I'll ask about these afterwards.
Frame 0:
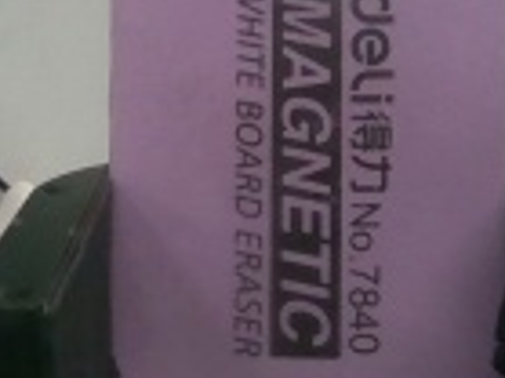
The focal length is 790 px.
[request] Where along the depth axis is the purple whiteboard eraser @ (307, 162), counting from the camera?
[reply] about 8.8 centimeters
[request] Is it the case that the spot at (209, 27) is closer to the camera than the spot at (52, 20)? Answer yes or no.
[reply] yes
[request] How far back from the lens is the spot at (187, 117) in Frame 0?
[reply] about 8.8 centimeters
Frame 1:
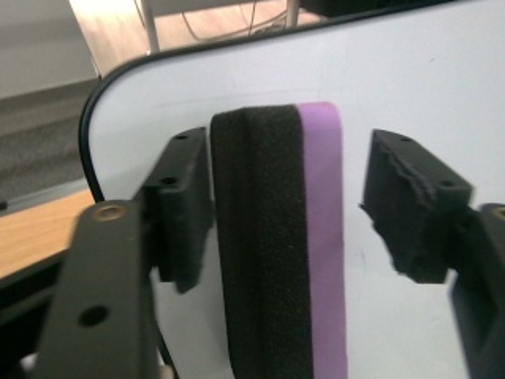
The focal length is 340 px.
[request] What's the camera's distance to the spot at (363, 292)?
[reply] about 17.2 centimeters
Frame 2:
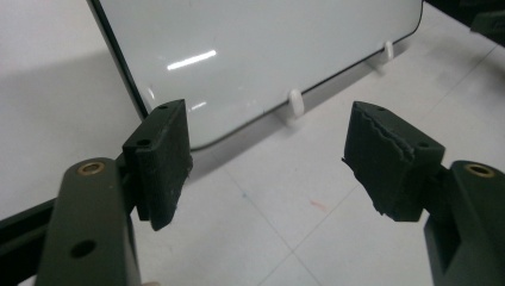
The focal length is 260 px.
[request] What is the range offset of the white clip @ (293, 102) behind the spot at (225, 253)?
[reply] about 4.9 centimeters
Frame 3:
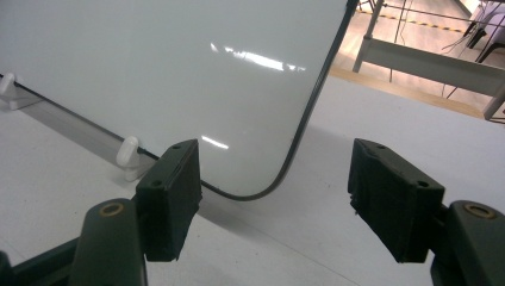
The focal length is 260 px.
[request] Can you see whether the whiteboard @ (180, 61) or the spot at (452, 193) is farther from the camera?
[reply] the spot at (452, 193)
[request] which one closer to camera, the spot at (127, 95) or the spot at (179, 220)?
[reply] the spot at (179, 220)
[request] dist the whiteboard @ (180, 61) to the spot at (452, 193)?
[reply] about 25.9 centimeters
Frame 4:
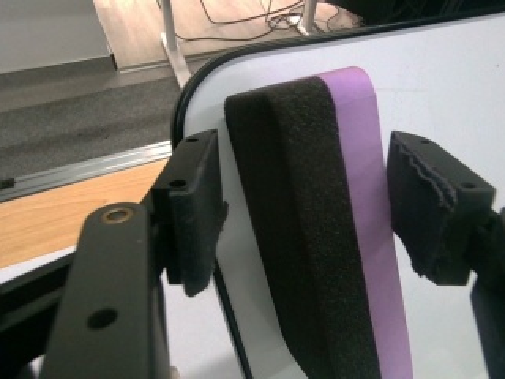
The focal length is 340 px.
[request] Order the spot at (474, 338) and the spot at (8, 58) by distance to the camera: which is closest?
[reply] the spot at (474, 338)
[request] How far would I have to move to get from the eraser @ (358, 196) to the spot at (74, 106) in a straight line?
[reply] about 150.8 centimeters
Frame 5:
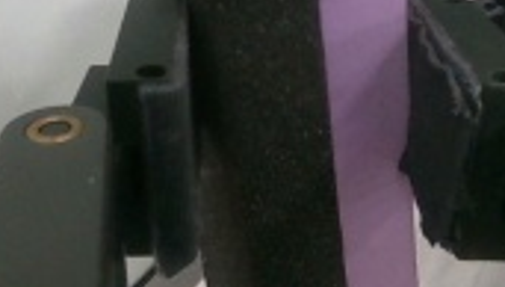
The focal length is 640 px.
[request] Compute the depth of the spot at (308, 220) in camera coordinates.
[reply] about 10.7 centimeters
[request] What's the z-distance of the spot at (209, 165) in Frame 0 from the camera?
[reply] about 8.8 centimeters
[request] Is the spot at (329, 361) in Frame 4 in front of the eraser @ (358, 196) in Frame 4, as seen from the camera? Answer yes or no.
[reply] no
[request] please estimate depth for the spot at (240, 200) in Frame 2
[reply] about 18.5 centimeters
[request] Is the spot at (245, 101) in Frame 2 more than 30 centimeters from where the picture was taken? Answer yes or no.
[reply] no
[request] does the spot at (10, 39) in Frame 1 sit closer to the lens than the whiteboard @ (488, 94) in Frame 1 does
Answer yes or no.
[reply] no
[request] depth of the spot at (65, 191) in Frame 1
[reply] about 119.2 centimeters
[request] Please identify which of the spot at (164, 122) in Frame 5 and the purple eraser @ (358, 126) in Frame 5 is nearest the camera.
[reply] the spot at (164, 122) in Frame 5
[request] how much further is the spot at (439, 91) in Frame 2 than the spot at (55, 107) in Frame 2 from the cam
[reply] about 14.3 centimeters
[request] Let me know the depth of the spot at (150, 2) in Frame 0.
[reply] about 8.8 centimeters
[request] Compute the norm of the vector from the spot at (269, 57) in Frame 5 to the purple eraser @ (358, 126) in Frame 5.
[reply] about 1.9 centimeters
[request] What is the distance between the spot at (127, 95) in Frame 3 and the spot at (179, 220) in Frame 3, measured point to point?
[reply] about 16.1 centimeters
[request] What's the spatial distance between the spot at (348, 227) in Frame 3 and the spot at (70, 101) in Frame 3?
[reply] about 25.2 centimeters
